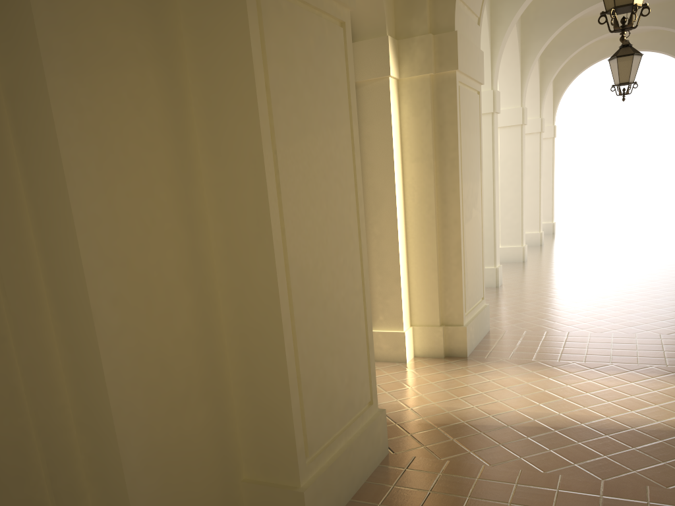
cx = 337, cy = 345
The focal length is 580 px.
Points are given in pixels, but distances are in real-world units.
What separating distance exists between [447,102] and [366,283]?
3.58 meters

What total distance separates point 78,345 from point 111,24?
160cm

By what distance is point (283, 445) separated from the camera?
380 cm

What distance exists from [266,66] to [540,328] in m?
6.75

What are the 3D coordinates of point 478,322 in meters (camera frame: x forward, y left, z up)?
(8.32, -2.04, 0.33)

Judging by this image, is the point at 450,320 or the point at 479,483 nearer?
the point at 479,483

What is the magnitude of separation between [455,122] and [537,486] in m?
4.65

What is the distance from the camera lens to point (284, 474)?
3865mm

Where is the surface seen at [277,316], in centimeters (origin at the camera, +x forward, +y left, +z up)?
(355, 37, 18)

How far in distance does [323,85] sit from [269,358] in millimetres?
1884

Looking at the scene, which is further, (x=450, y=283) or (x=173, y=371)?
(x=450, y=283)

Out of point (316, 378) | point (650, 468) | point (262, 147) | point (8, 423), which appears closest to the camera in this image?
point (8, 423)

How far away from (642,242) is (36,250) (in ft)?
61.3

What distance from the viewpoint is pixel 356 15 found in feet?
22.3

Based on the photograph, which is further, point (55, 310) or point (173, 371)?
point (173, 371)

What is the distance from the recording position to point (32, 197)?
278 centimetres

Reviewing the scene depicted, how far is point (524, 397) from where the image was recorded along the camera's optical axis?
20.3 feet

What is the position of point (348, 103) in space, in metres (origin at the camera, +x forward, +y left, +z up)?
(4.27, -0.08, 1.79)

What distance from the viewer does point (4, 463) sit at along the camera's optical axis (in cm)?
279

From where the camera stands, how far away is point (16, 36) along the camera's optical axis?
8.36ft

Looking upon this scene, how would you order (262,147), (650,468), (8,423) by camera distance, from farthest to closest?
(650,468) → (262,147) → (8,423)

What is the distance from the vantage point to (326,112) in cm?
397

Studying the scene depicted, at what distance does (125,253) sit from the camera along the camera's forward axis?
9.80ft
